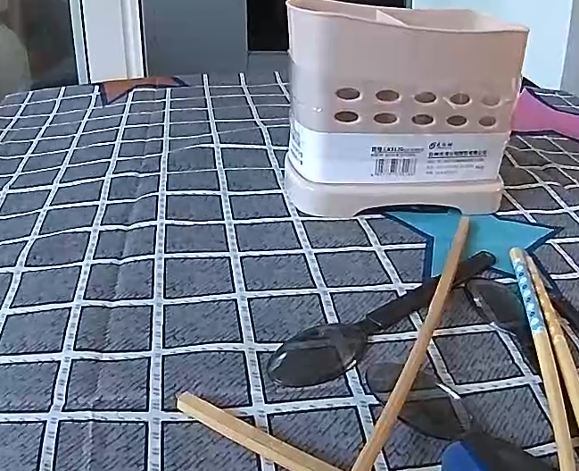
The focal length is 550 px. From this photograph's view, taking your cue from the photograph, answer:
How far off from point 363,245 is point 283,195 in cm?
7.8

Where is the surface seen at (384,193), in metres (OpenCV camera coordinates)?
(0.062, -0.027, 0.353)

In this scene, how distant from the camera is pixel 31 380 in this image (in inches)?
8.69

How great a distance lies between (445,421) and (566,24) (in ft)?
2.355

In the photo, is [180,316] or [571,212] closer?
[180,316]

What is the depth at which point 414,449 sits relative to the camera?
0.664 feet

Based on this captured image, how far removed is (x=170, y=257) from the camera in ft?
1.012

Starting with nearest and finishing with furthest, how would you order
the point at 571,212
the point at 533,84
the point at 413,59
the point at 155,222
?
the point at 413,59 → the point at 155,222 → the point at 571,212 → the point at 533,84

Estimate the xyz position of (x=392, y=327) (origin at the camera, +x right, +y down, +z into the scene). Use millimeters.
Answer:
(51, 44, 264)

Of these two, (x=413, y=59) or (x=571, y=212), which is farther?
(x=571, y=212)

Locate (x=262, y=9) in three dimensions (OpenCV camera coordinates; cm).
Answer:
(-7.8, -83.4, 191.7)

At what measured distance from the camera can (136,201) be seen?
1.203ft

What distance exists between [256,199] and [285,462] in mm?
213

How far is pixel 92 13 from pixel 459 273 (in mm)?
512

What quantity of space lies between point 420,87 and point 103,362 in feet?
0.774

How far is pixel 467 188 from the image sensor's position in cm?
36.3

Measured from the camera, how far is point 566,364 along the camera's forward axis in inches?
9.13

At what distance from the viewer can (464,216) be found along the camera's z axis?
35.9 centimetres

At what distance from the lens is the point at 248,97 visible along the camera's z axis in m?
0.571

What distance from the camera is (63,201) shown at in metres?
0.369

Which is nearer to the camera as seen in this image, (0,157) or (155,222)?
(155,222)

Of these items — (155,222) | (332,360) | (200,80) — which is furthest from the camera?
(200,80)

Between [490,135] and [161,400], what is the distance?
0.870 ft
